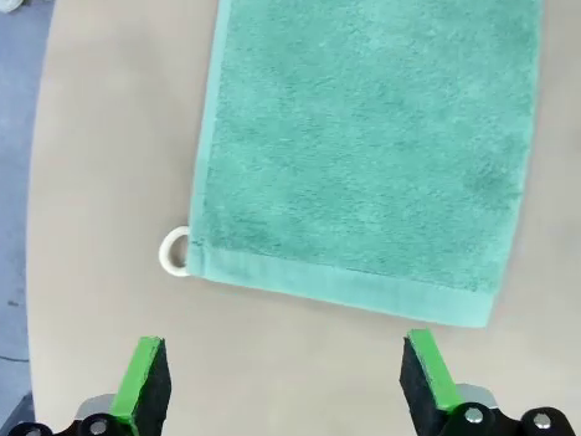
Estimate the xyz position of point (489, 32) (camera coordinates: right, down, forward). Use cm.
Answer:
(11.0, -10.2, 21.8)

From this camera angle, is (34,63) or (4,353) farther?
(4,353)

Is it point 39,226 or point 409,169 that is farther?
point 39,226

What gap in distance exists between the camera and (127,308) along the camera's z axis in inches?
10.28

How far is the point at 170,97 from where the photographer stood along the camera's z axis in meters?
0.237

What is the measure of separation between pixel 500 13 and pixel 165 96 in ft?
0.635

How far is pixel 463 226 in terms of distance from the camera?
0.783 feet

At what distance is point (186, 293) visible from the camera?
0.257 metres

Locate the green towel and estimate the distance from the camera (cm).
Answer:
(374,104), 23.0 cm

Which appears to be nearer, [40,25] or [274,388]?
[274,388]

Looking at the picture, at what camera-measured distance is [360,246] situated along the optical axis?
0.244 meters

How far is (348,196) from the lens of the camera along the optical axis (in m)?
0.240

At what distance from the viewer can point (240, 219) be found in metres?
0.246

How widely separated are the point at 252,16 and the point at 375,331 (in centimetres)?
18.9

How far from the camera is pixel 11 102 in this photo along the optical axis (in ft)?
3.700

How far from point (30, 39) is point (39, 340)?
1.177 meters

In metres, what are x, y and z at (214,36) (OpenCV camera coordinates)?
(-0.041, -0.098, 0.229)

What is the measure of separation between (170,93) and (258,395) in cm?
18.7
